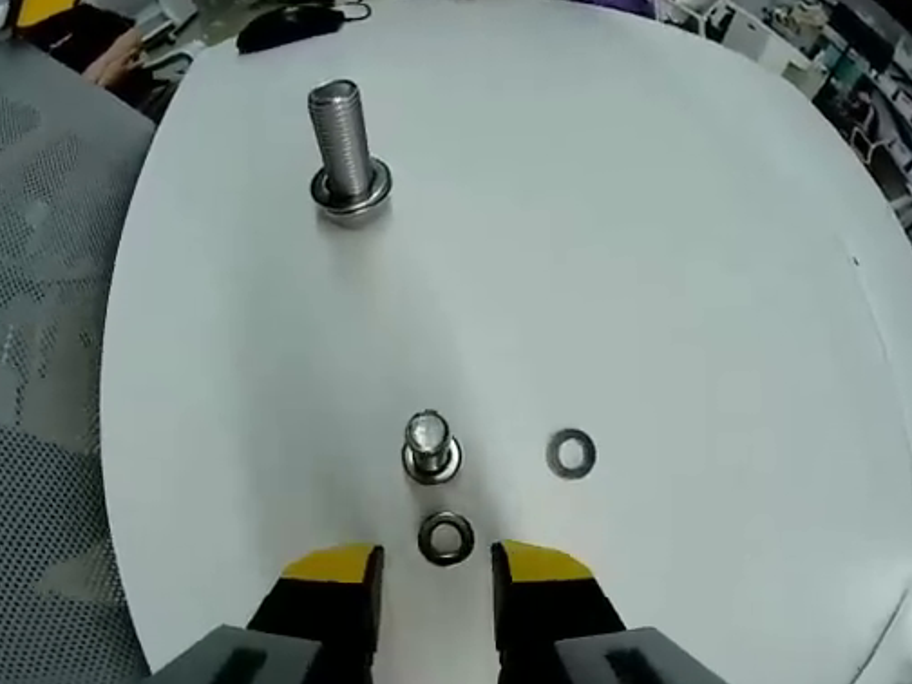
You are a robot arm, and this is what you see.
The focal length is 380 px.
Input: How far into the scene is the tall threaded stud at column 341, row 149, counting from the camera? Answer in a sentence.
Output: Along the camera's viewing axis, the tall threaded stud at column 341, row 149 is 0.127 meters out.
Input: How wide does the hand have to open to take the washer at column 444, row 538? Answer in a sentence.
Output: The true width of the washer at column 444, row 538 is 0.020 meters.
Input: Distance of the washer at column 444, row 538 from the lens? Answer in a sentence.
Output: The distance between the lens and the washer at column 444, row 538 is 0.125 meters.
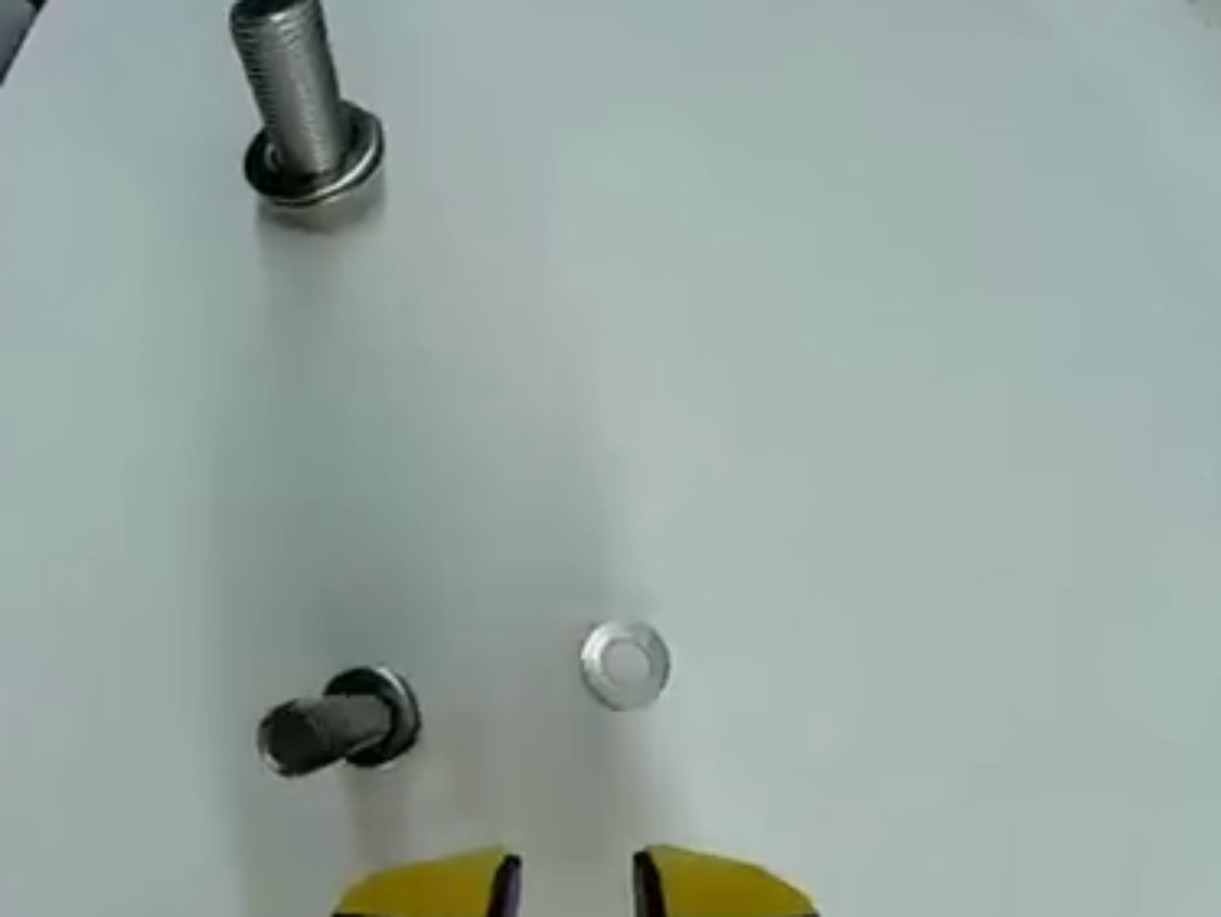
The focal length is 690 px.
Input: How far into the scene is the washer at column 625, row 664, counting from the camera? Answer in a sentence.
Output: Along the camera's viewing axis, the washer at column 625, row 664 is 0.145 meters out.
Input: Distance of the white table at column 928, row 262 from the lens? Answer in a sentence.
Output: The distance between the lens and the white table at column 928, row 262 is 0.172 meters.
